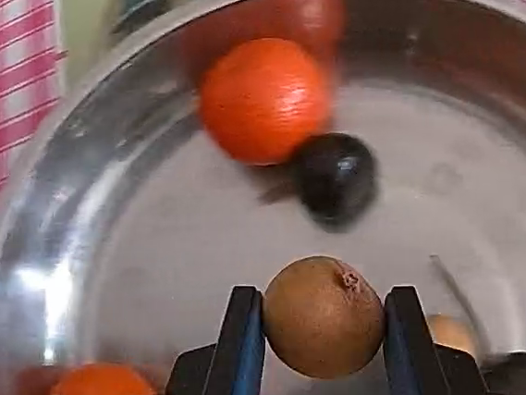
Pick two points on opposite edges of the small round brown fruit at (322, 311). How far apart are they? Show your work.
True span ≈ 2.6 cm
Edges: (318, 256), (327, 379)
Apparent span = √((327 − 318)² + (379 − 256)²) = 123 px
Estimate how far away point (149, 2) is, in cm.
22.8
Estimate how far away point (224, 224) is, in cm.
19.0
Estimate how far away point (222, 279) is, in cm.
18.4
